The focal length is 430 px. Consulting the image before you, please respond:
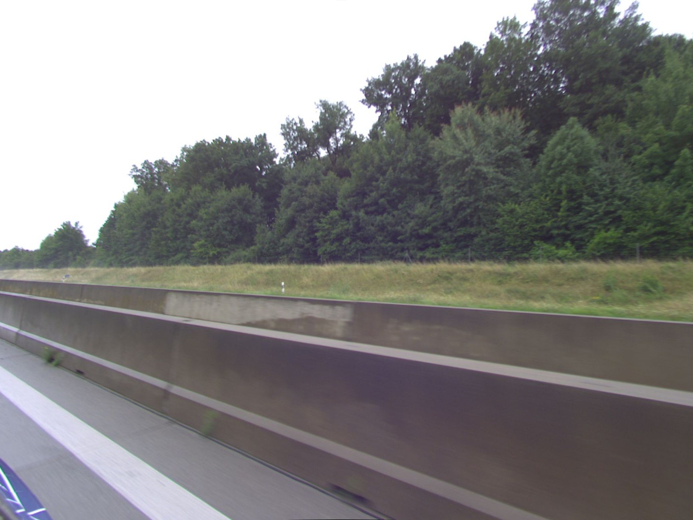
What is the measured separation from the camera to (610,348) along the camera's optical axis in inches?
174

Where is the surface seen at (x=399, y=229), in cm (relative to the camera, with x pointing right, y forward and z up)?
(534, 4333, 304)

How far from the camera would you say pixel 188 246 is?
236ft

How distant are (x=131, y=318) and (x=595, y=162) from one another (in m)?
38.1

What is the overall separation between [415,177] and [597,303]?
2671 centimetres

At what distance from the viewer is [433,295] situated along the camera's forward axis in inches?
1130

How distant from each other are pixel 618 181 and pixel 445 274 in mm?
14827

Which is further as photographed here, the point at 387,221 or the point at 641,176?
the point at 387,221

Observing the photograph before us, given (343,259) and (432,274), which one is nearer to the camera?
(432,274)

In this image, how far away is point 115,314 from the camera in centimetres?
1235

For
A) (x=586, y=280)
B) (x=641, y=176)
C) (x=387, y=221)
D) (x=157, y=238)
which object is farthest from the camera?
(x=157, y=238)

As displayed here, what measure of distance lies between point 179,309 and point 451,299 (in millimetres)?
19316

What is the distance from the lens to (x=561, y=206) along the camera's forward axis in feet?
116

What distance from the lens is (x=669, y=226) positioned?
29542 mm

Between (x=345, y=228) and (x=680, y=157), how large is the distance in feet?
97.0

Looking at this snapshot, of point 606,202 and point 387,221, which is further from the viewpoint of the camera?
point 387,221

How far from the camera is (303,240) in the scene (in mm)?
54518

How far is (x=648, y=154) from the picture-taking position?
107ft

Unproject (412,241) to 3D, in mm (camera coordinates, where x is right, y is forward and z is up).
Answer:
(6354, 41753, 1713)

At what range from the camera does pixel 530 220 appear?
1367 inches

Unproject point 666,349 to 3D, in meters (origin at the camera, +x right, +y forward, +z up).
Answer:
(3.02, 4.10, -0.82)

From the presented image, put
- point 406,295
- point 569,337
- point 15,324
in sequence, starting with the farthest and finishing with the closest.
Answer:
1. point 406,295
2. point 15,324
3. point 569,337

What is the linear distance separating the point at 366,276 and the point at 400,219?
11.5 metres
